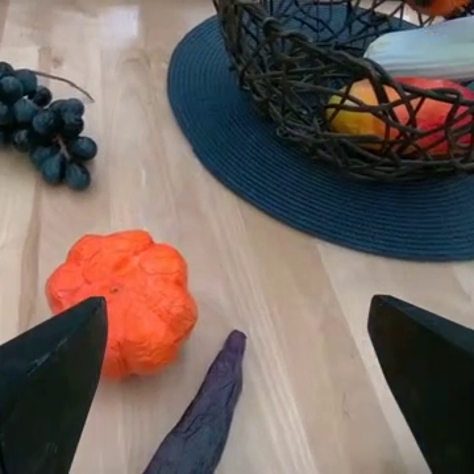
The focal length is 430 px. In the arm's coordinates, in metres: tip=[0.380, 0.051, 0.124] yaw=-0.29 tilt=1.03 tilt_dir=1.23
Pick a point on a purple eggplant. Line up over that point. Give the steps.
Purple eggplant: at (202, 415)
Where the gripper would land: (197, 428)
Offset right in the image ≈ 0.002 m
Offset up in the image ≈ 0.006 m
Image right, in the arm's axes = (cos(yaw), sin(yaw)) = (cos(-0.29), sin(-0.29)) = (0.958, -0.286)
Image up, in the arm's axes = (-sin(yaw), cos(yaw)) = (0.286, 0.958)
Move = offset right · image right + offset up · image up = 0.002 · (0.958, -0.286) + 0.006 · (0.286, 0.958) = (0.004, 0.005) m
Goal = tip + move = (0.380, 0.051) + (0.004, 0.005) = (0.384, 0.056) m
Distance to move = √(0.004² + 0.005²) = 0.006 m
Lined up before the move (within 0.02 m)? 0.006 < 0.02, so yes
